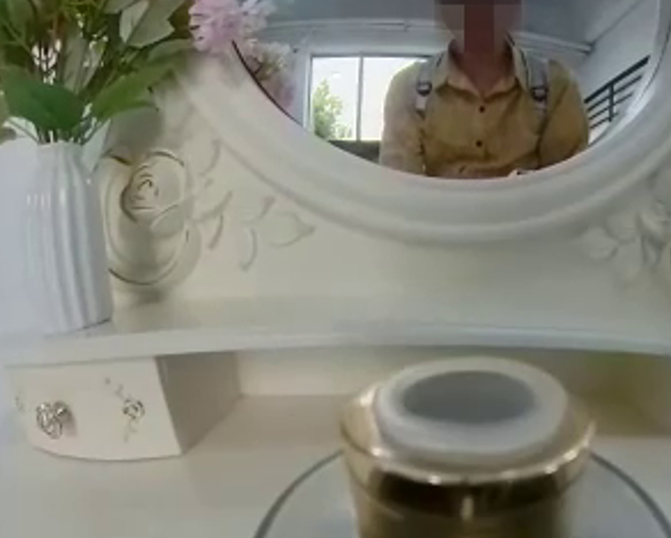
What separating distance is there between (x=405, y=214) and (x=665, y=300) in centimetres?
26.1

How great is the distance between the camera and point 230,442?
237mm

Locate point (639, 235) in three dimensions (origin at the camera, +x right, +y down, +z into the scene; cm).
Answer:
(26.2, -4.9, 24.0)

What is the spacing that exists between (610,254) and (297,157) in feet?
0.916

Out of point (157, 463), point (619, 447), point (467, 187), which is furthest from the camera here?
point (467, 187)

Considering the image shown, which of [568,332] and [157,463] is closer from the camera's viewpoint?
[568,332]

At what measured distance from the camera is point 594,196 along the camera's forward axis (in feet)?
0.788

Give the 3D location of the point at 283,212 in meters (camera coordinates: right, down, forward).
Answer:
(-0.043, -0.047, 0.312)

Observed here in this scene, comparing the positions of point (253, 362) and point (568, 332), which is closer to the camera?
point (568, 332)

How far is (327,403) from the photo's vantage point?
0.910 feet

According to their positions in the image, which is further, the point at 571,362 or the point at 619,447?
the point at 571,362

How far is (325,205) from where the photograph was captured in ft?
0.996

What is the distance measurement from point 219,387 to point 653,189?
40.8 cm

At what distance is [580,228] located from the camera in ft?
0.834

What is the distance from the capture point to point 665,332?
17.2cm

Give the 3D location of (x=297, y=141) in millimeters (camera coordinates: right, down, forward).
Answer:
(-33, -104, 299)

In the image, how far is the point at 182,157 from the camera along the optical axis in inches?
12.38

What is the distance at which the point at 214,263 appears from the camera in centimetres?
32.5

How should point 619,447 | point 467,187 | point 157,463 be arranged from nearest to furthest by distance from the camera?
point 619,447 < point 157,463 < point 467,187

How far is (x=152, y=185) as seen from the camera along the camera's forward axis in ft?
1.028

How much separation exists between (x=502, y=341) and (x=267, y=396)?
208 millimetres

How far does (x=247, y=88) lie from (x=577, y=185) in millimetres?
278

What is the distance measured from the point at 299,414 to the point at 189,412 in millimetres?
83
